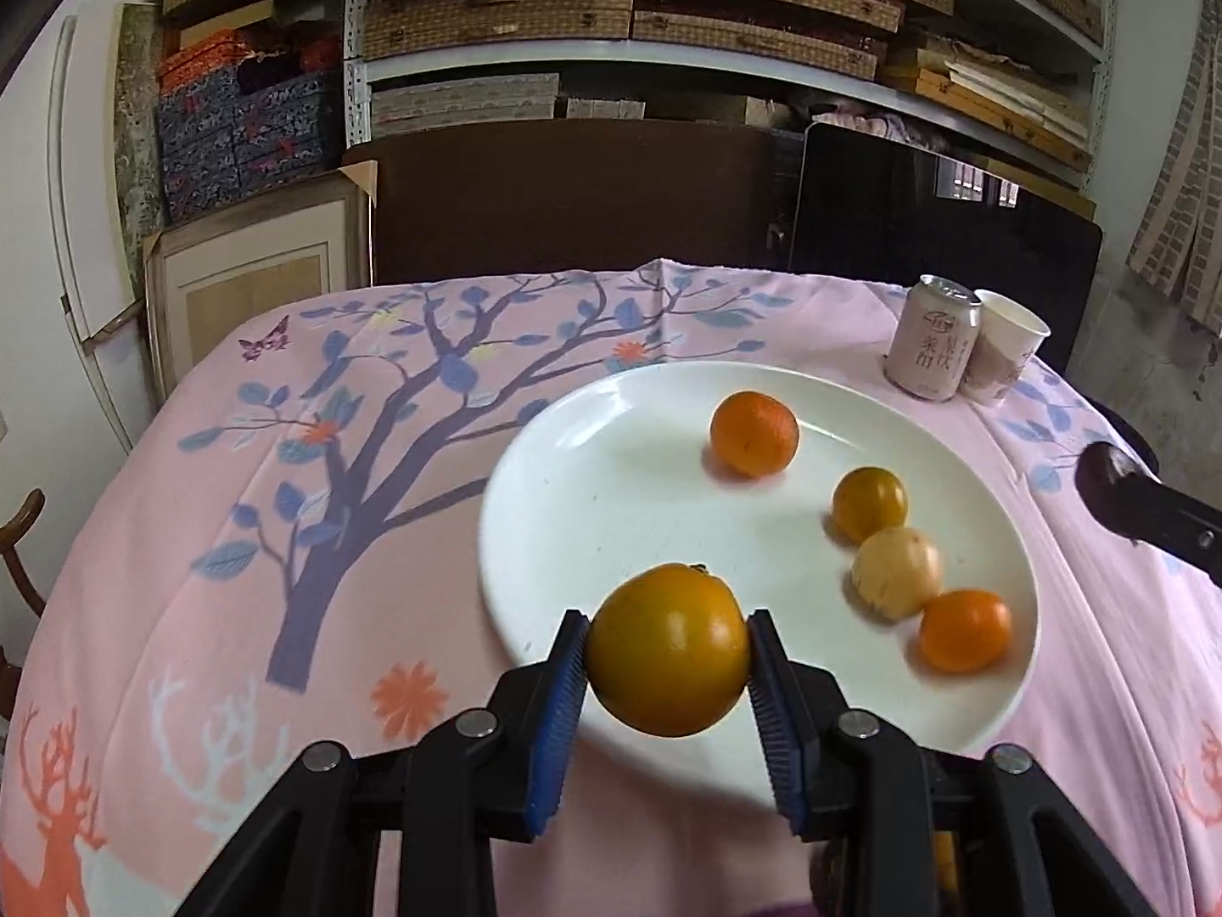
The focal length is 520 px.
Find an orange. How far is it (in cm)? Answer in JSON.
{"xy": [753, 445], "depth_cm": 25.5}
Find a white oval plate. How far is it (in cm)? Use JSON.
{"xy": [588, 523], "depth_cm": 24.0}
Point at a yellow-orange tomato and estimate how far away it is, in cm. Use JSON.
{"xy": [669, 646], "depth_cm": 9.9}
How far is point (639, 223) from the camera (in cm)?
96.5
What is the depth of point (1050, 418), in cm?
37.4
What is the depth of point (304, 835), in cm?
4.7
